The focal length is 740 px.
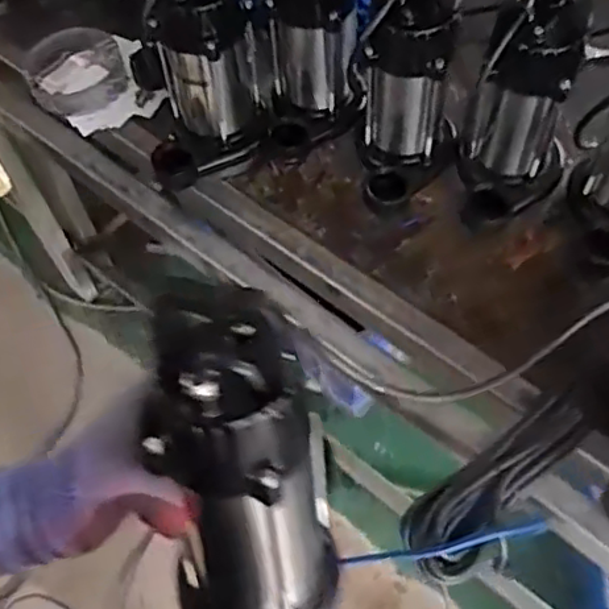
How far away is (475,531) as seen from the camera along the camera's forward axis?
0.716 meters

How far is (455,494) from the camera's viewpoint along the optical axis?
0.723m

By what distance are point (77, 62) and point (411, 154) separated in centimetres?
51.1

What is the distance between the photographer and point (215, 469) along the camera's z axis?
17.09 inches

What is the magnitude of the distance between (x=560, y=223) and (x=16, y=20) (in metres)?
0.834

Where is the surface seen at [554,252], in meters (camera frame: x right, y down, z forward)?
(0.287, -0.062, 0.853)

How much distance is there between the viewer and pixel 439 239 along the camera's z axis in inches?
34.49

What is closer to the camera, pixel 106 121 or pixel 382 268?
pixel 382 268

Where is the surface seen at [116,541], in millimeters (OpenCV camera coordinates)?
(-350, 434, 1437)

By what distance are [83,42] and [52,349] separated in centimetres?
118.4

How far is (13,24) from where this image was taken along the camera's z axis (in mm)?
1076

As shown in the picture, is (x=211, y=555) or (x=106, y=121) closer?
(x=211, y=555)

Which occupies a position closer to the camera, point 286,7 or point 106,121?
point 286,7

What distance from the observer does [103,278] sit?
1638 millimetres

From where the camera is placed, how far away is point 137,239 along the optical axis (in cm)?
157.5

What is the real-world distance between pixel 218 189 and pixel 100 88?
0.231 metres

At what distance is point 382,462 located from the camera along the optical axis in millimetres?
1580

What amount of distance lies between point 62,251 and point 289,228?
2.834 ft

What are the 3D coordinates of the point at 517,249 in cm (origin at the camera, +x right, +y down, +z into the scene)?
(24.8, -6.6, 86.5)

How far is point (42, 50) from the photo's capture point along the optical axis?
3.389ft

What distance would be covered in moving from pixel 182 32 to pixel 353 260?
1.068ft

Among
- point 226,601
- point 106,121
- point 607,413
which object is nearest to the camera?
point 226,601

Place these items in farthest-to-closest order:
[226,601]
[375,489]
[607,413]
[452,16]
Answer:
[375,489]
[607,413]
[452,16]
[226,601]
